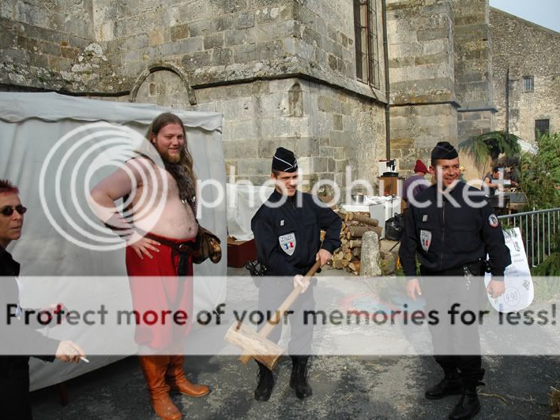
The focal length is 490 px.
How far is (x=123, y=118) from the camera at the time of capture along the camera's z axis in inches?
165

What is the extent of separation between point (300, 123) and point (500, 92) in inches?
1336

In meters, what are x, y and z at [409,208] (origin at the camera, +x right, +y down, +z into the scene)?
(0.97, -0.01, 3.68)

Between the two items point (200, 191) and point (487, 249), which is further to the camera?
point (200, 191)

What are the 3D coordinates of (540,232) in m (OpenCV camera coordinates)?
(3.42, 0.30, 6.46)

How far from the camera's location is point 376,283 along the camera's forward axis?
6.56m

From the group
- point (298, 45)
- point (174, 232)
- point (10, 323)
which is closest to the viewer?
point (10, 323)

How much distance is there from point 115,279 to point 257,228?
1.37 metres

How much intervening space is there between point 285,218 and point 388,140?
987 cm

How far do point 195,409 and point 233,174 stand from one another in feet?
19.0

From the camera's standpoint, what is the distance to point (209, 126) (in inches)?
202

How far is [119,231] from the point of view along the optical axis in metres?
3.26

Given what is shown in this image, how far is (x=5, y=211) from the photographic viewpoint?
2.28 m

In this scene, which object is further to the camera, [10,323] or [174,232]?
[174,232]

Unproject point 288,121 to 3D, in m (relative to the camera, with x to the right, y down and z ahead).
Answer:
(0.15, -1.49, 8.23)

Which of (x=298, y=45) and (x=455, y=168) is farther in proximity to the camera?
(x=298, y=45)

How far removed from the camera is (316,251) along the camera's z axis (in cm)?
369

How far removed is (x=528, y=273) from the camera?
5364 mm

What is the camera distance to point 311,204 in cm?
376

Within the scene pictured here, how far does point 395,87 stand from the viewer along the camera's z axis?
1287 cm

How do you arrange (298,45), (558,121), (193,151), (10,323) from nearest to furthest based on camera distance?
(10,323) → (193,151) → (298,45) → (558,121)

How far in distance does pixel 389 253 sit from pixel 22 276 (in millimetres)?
5866

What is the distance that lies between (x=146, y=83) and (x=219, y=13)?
2.08 metres
